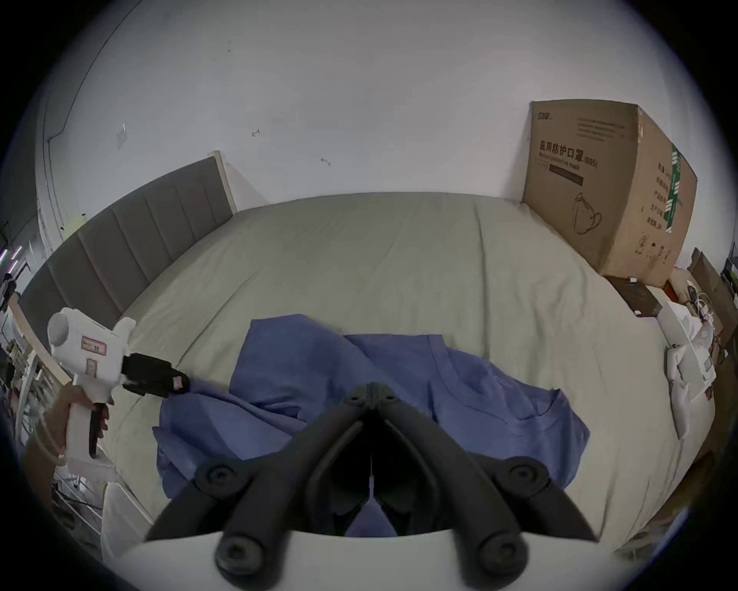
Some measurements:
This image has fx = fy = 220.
Seen from the camera, which is farther off, pixel 454,374 or pixel 210,184? Answer: pixel 210,184
Based on this photo, what's the distance between pixel 245,196 and pixel 454,374? Use cm. Answer: 125.7
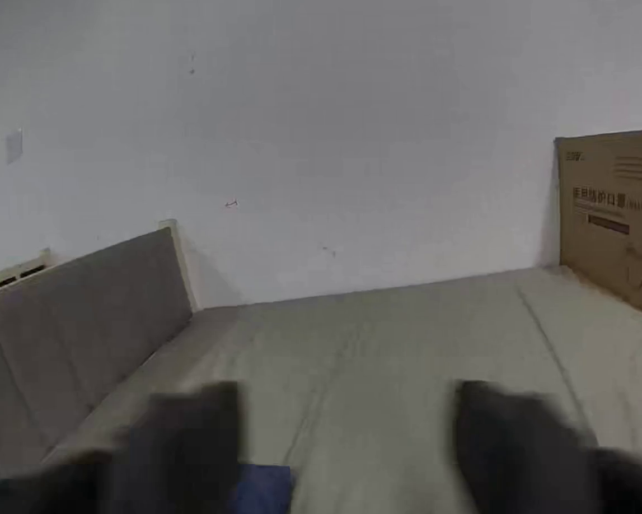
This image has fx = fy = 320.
Seen from the camera, which is farther off, pixel 103,370 or pixel 377,99? Answer: pixel 377,99
Based on this photo, what's the distance between pixel 204,350 and pixel 103,370? Use cm. Answer: 30.4
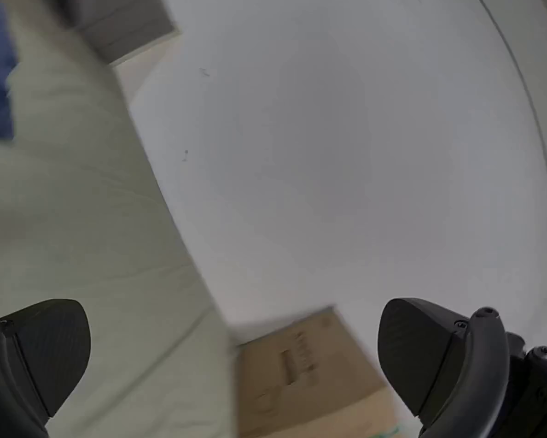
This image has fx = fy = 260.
Seen from the camera, which is farther off, pixel 239,163 or pixel 94,9? Answer: pixel 239,163
Based on this photo, what's the distance between pixel 179,258 and pixel 37,40? Use cm. Answer: 84.9
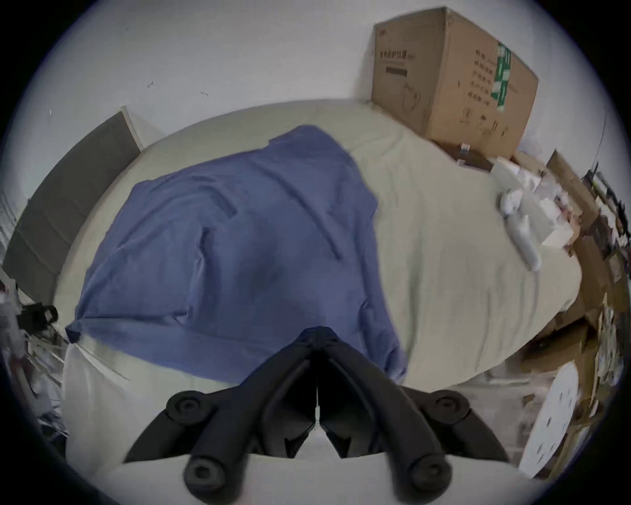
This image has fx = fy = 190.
Seen from the camera, which is farther off, pixel 359,249 or pixel 201,193? Answer: pixel 201,193
Based on this photo, what's the distance between pixel 359,249 and pixel 348,278? Use cm. Answer: 4.5
